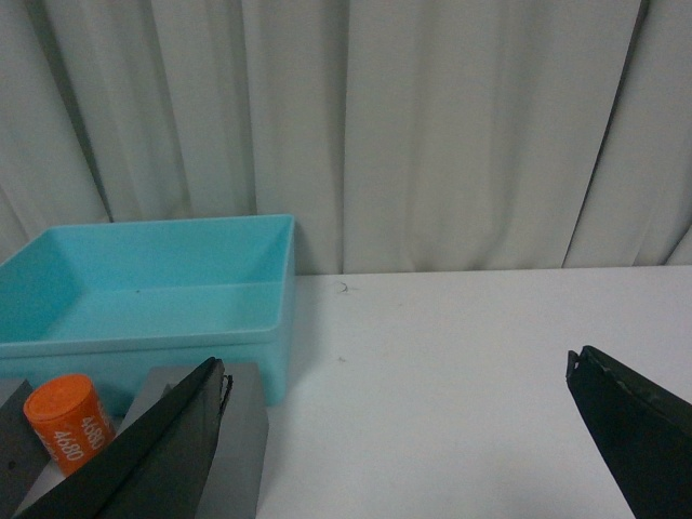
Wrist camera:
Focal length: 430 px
how much further forward from the gripper tips to the orange cylinder
Answer in m. Roughly is fine. -> 0.14
how much to move the arm left or right and up or down so it lines up with the orange cylinder
Answer in m. Roughly is fine. Positive means left and up. -> 0.22, -0.19
